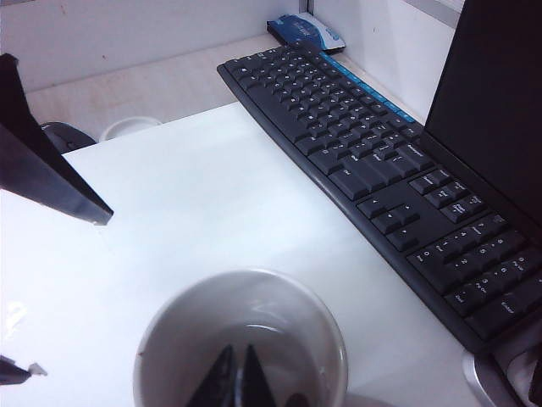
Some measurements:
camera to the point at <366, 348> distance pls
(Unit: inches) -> 11.0 inches
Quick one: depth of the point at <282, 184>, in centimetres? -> 39.1 centimetres
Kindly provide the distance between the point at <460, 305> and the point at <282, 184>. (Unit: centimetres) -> 19.4 centimetres
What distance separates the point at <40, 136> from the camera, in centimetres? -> 18.4 centimetres
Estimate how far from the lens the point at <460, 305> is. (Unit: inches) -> 10.6 inches
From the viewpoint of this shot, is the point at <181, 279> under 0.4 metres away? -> yes
